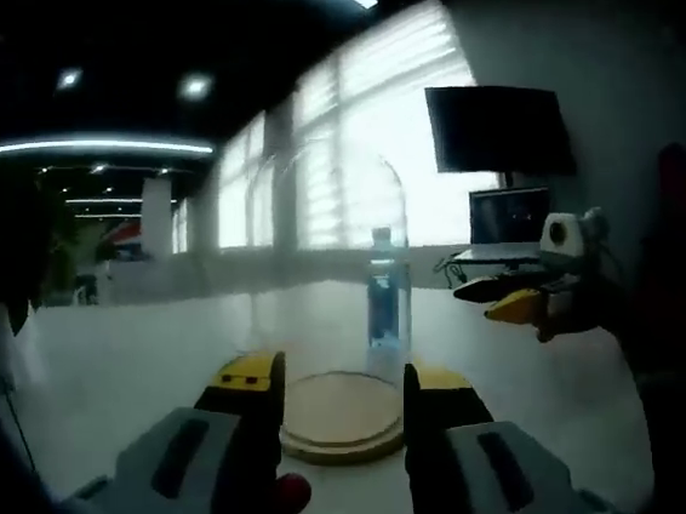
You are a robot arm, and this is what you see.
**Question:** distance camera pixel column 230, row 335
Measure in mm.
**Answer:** About 520 mm.

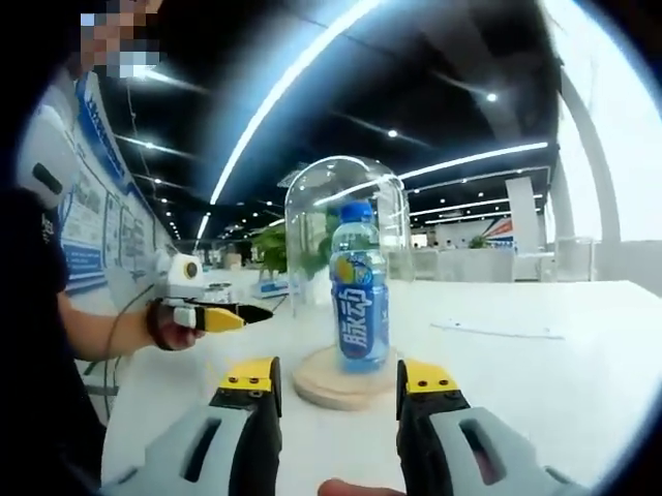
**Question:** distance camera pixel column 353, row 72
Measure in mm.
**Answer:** About 1832 mm.

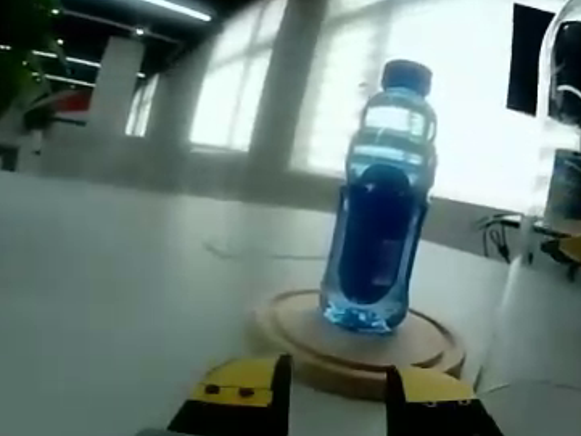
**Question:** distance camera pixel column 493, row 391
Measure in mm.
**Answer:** About 184 mm.

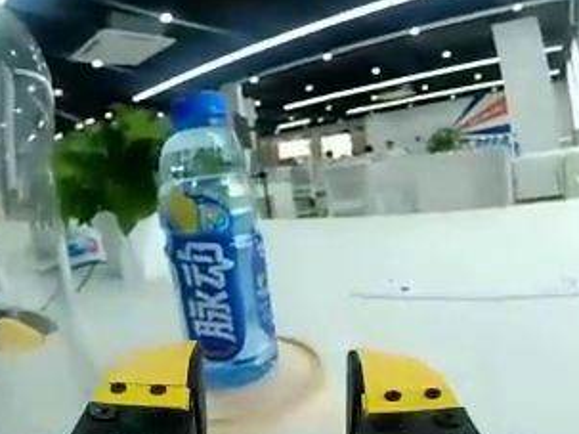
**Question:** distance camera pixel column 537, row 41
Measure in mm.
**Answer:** About 4216 mm.

